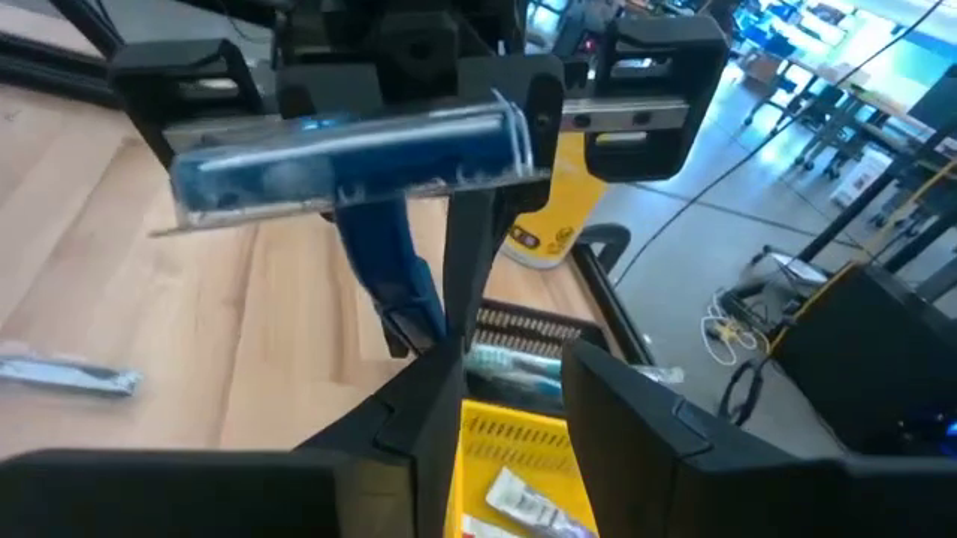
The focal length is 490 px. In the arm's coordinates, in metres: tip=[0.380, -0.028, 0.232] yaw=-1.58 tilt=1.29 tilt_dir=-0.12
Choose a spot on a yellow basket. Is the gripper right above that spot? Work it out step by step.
Yellow basket: at (513, 440)
Going straight down, the gripper lands: below the image
Gap right in the image ≈ 0.102 m
Gap up in the image ≈ 0.131 m
Image right, in the arm's axes = (cos(yaw), sin(yaw)) = (cos(-1.58), sin(-1.58)) = (-0.009, -1.000)
Image up, in the arm's axes = (-sin(yaw), cos(yaw)) = (1.000, -0.009)
Move = gap right × image right + gap up × image up = 0.102 × (-0.009, -1.000) + 0.131 × (1.000, -0.009) = (0.130, -0.103) m
New position = tip + move = (0.380, -0.028) + (0.130, -0.103) = (0.510, -0.131) m
Distance to move = √(0.130² + (-0.103)²) = 0.166 m
Lined up (within 0.02 m)? 0.166 ≥ 0.02, so no
